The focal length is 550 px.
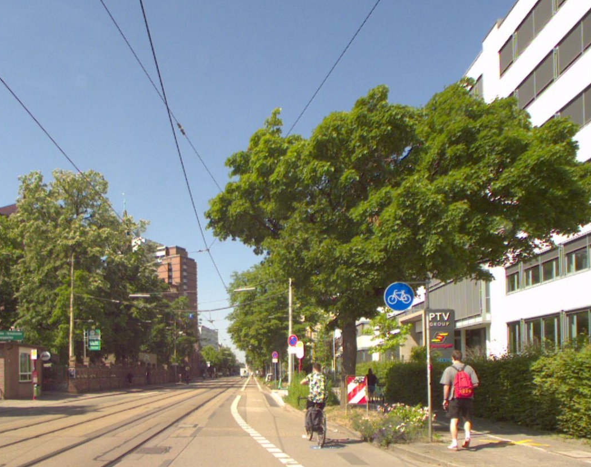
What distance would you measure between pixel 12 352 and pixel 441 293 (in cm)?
3074

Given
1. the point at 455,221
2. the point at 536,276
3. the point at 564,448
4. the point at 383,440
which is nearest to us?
the point at 564,448

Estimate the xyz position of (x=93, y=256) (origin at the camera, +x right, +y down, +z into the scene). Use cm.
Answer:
(-1999, 178, 5221)

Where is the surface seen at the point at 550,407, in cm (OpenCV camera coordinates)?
(541, 383, 1295)

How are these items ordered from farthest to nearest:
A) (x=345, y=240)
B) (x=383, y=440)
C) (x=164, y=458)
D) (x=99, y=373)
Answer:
(x=99, y=373)
(x=345, y=240)
(x=383, y=440)
(x=164, y=458)

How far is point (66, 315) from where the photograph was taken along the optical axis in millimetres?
44817

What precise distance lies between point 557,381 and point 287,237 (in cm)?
667

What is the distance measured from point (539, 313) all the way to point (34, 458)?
90.6 ft

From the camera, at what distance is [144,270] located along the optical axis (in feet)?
215

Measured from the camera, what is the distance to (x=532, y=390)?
531 inches

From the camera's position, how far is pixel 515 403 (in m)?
14.5

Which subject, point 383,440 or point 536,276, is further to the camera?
point 536,276

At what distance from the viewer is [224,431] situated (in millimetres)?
13221

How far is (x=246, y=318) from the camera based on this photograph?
199 feet

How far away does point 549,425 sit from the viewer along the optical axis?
13.1 meters

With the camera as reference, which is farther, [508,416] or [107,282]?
[107,282]

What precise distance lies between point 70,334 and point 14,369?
13156 mm

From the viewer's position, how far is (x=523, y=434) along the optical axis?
480 inches

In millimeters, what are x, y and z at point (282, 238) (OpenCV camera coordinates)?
(-468, 154, 14957)

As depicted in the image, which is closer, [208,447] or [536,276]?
[208,447]

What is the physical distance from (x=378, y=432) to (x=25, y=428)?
999cm

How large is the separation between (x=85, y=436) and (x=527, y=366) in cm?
1043

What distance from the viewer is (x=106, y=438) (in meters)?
11.8
